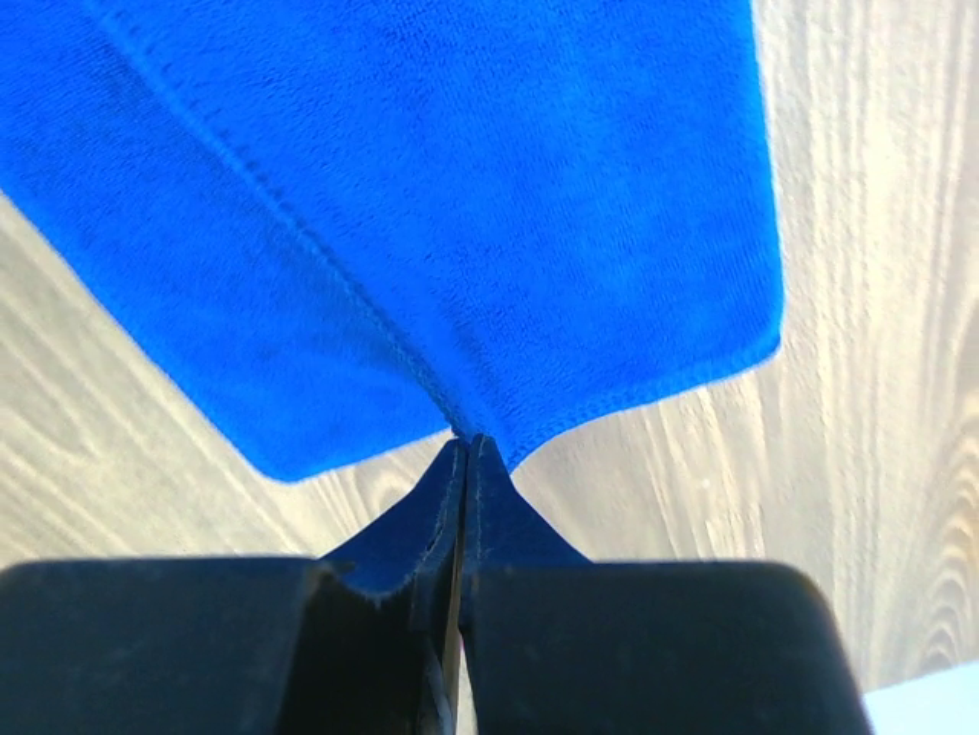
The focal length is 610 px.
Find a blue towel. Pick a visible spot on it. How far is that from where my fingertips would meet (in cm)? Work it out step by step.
Where the fingertips would meet: pixel (471, 450), depth ≈ 14.9 cm
Blue towel: pixel (378, 222), depth ≈ 14.8 cm
Ahead = object depth − fingertip depth = 14.8 − 14.9 = -0.1 cm
Right of the fingertips ≈ -2.3 cm
Down from the fingertips ≈ -5.6 cm
Total distance = √(ahead² + right² + down²) = √((-0.1)² + (-2.3)² + (-5.6)²) = 6.1 cm
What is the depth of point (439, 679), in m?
0.061
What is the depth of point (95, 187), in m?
0.140
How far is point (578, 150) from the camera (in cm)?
14.3
